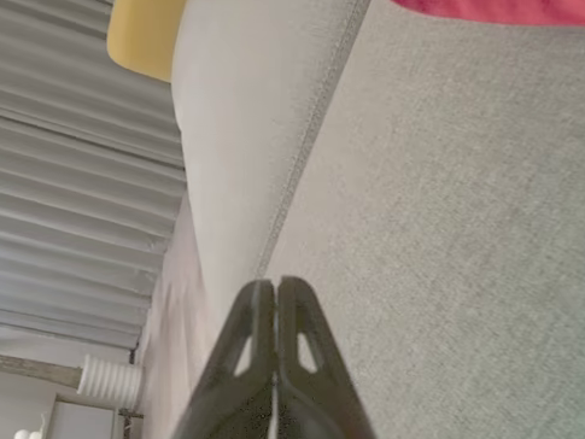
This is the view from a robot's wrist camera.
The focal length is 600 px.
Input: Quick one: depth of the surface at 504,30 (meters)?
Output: Around 0.23 metres
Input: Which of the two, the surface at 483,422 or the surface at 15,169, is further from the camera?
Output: The surface at 15,169
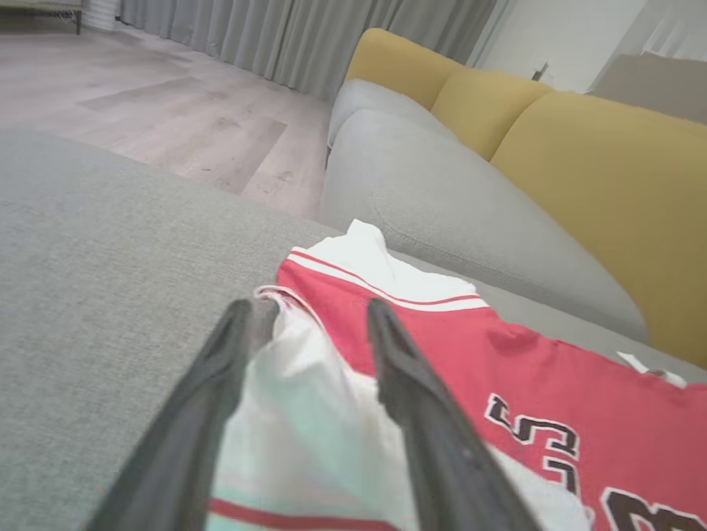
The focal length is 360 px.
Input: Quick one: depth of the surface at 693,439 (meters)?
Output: Around 0.28 metres
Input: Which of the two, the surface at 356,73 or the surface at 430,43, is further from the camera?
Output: The surface at 430,43
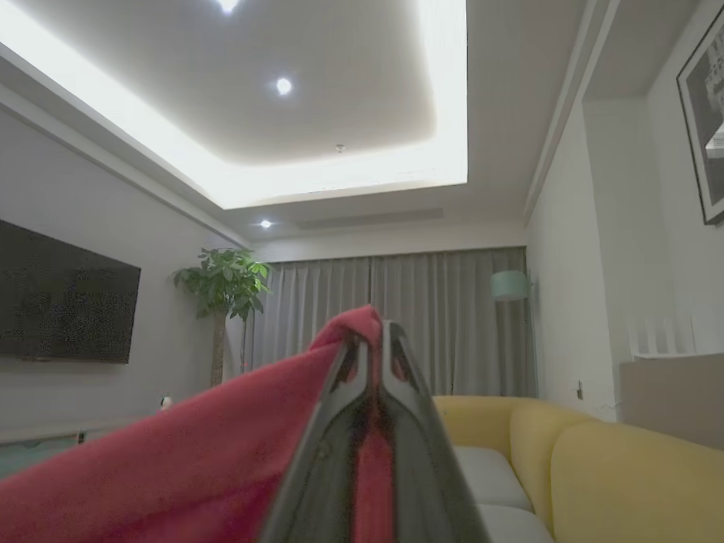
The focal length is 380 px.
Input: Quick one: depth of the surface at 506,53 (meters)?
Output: Around 1.90 metres
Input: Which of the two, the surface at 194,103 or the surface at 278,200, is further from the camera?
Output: The surface at 278,200
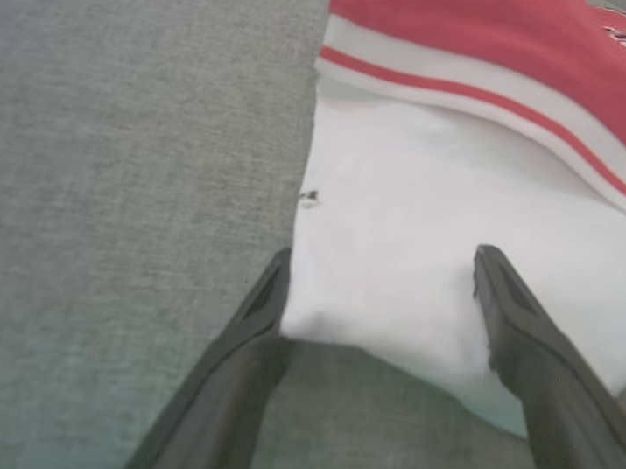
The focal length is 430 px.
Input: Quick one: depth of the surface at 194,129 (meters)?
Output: Around 0.12 metres
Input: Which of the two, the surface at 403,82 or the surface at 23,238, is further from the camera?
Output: The surface at 403,82
